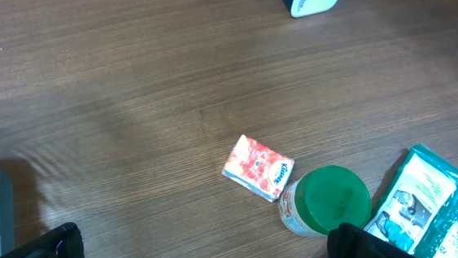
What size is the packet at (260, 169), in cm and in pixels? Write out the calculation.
True span ≈ 7.4 cm
Opposite edges: (230, 154), (286, 182)
Span in the image = √((286 − 230)² + (182 − 154)²) = 63 px
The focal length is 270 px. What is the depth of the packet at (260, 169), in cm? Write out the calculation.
Depth = focal length × true span ÷ span in the image = 270 × 7.4 ÷ 63 = 31.7 cm
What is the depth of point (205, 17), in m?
0.427
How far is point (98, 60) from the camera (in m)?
0.385
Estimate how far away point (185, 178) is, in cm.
33.2
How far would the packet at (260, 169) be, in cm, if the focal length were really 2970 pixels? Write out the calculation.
Depth = focal length × true span ÷ span in the image = 2970 × 7.4 ÷ 63 = 348.9 cm
